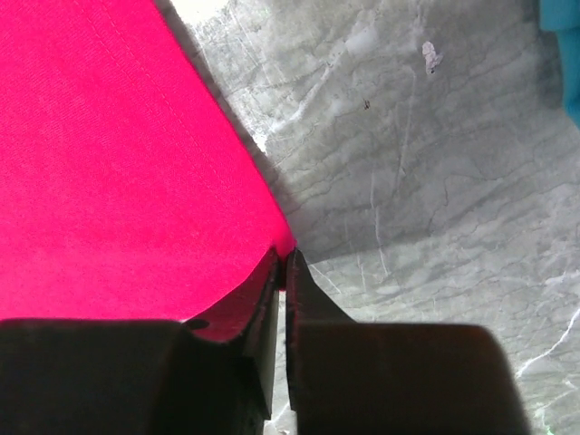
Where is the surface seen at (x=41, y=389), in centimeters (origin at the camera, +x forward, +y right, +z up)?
(3.0, -2.2, -1.5)

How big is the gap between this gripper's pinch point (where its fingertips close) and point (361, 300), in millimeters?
42

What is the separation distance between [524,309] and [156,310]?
17.0 centimetres

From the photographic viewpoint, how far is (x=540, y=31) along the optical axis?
0.302 ft

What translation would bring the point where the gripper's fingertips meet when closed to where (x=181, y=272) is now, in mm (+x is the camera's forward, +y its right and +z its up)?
(6, -45, -6)

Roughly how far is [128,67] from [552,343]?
210mm

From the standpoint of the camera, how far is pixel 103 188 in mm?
132

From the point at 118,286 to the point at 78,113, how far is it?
3.33 inches

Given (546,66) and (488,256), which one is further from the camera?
(488,256)

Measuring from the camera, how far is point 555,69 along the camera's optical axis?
9.7 cm

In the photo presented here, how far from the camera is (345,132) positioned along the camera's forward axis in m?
0.12

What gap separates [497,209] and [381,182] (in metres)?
0.04

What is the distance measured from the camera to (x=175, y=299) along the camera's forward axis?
168mm

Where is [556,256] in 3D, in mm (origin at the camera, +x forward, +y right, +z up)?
(136, 100, -16)

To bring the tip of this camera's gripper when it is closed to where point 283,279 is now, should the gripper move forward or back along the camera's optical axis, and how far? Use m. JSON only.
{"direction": "back", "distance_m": 0.040}

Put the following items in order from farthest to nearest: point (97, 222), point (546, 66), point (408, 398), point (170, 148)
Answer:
point (97, 222) → point (170, 148) → point (546, 66) → point (408, 398)

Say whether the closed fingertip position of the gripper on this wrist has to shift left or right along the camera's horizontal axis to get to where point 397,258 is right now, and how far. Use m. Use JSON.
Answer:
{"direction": "right", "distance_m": 0.046}

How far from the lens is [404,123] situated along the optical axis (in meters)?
0.11

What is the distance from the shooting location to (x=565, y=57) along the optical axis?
91mm

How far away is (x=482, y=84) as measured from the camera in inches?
3.99

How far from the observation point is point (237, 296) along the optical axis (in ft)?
0.31

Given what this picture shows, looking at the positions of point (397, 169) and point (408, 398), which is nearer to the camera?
point (408, 398)

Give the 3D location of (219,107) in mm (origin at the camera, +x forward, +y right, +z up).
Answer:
(113, -25, 35)

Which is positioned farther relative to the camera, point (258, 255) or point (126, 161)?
point (258, 255)

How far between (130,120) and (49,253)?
0.277ft

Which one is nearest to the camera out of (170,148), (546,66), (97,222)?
(546,66)
